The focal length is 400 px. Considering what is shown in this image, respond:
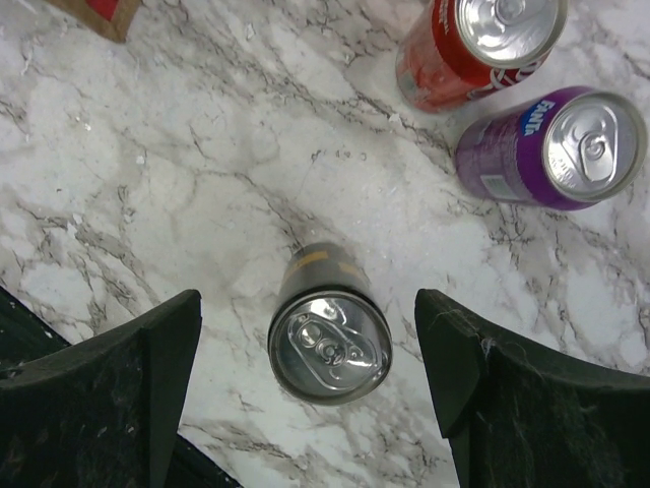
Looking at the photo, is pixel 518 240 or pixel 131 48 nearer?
pixel 131 48

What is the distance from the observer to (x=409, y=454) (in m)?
0.354

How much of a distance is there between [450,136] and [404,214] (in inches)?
2.69

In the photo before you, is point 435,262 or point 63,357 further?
point 435,262

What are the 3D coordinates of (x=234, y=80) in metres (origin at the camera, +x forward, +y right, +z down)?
(0.292, -0.068, -0.121)

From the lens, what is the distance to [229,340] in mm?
327

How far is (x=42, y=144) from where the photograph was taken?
29.4 centimetres

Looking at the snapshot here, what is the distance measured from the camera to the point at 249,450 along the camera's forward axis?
34.6 cm

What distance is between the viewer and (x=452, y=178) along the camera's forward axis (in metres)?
0.312

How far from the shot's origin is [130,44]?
0.284 m

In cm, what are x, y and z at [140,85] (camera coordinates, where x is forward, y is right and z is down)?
(29.0, -13.6, -11.7)

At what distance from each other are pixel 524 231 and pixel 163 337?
0.974ft

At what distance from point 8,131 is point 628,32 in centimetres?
46.8

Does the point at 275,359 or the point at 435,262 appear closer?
the point at 275,359

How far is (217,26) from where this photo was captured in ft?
0.935

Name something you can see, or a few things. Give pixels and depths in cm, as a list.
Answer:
- purple Fanta can (548, 147): 19.8 cm
- red can (477, 46): 18.6 cm

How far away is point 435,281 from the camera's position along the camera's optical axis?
0.326m

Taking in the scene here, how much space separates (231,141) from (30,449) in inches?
10.38
